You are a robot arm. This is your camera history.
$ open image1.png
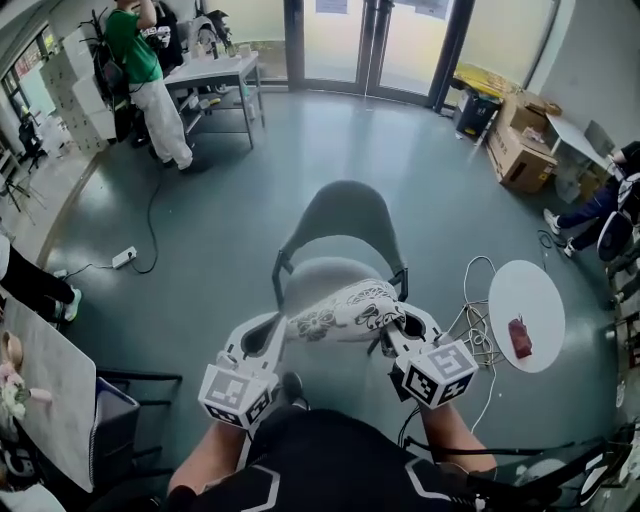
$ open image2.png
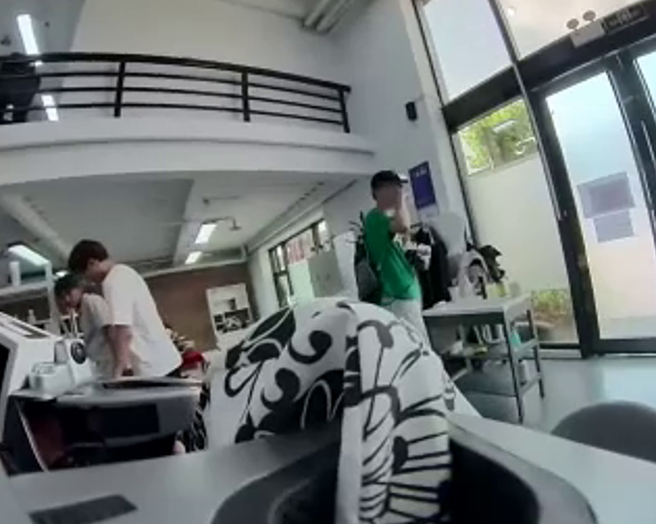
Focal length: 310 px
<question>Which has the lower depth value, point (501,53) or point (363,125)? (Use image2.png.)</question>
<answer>point (501,53)</answer>
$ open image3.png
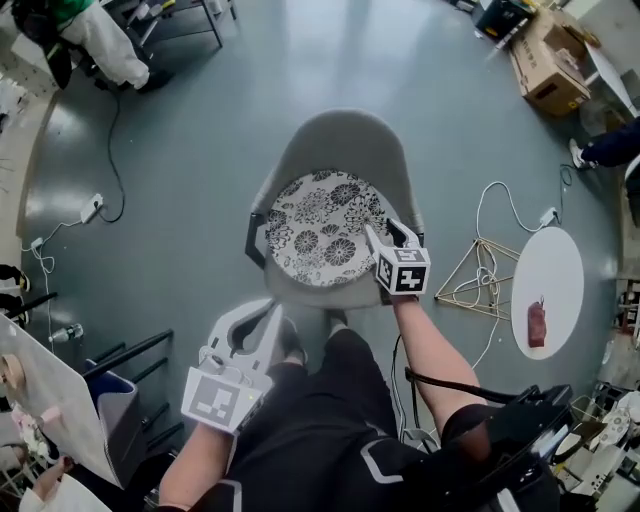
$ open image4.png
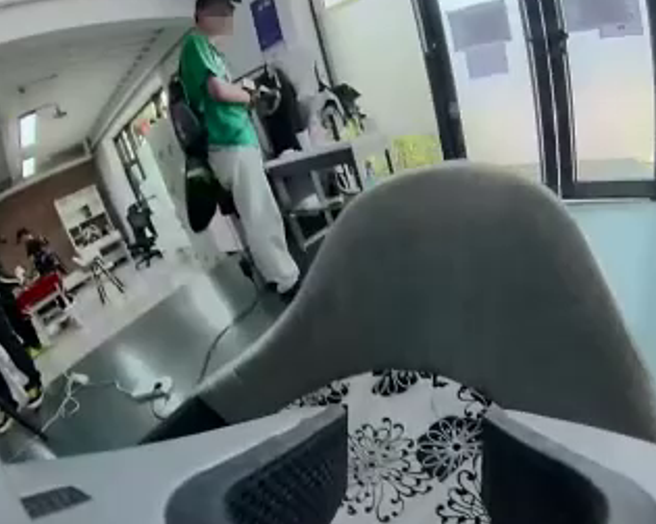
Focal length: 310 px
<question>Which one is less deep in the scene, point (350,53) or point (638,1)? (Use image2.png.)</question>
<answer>point (638,1)</answer>
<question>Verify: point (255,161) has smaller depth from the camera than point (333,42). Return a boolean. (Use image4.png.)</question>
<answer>true</answer>
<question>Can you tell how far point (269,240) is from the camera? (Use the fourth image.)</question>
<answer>around 5.9 feet</answer>
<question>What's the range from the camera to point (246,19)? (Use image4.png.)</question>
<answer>around 7.9 feet</answer>
